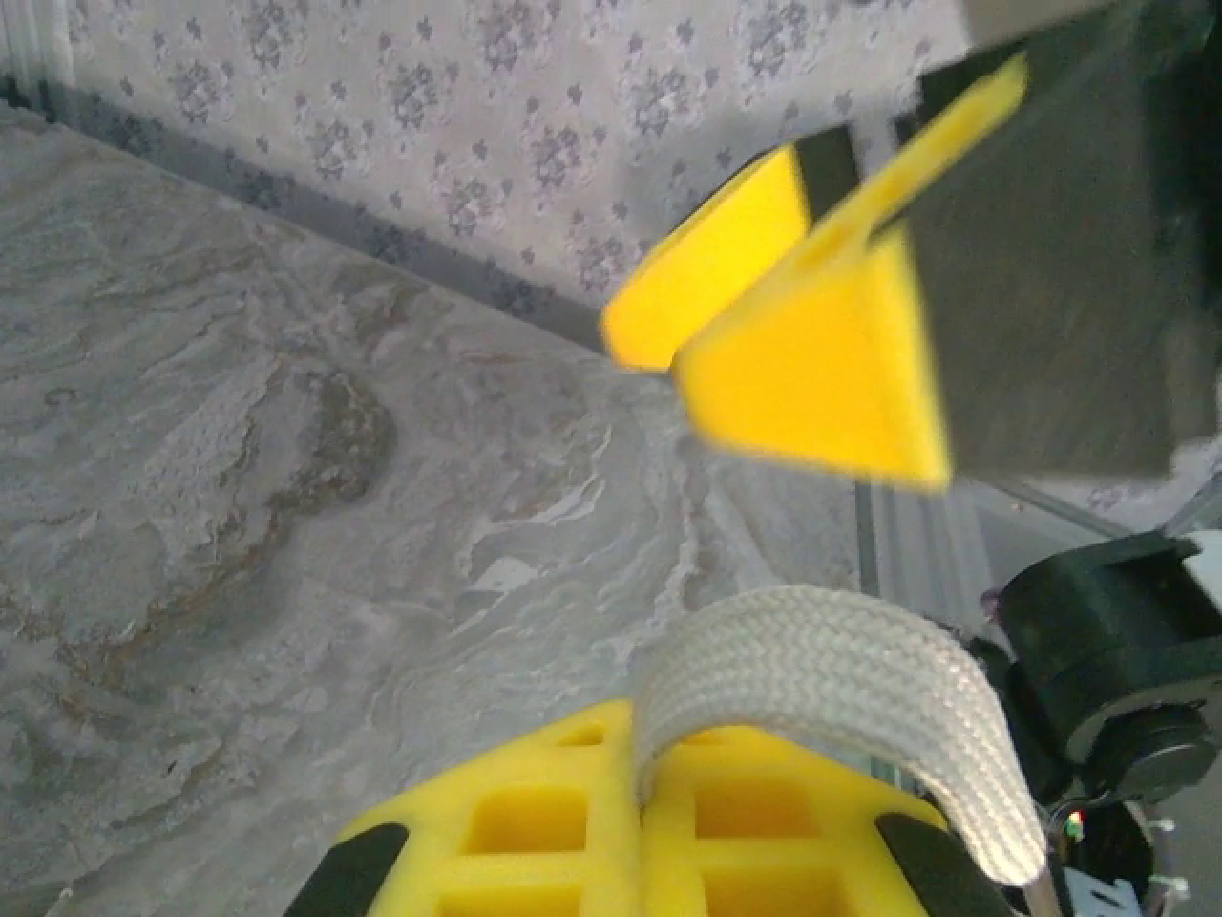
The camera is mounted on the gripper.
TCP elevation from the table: 0.210 m
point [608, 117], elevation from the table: 0.137 m
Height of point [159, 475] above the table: 0.000 m
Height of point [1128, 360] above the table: 0.263 m
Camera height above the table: 0.291 m
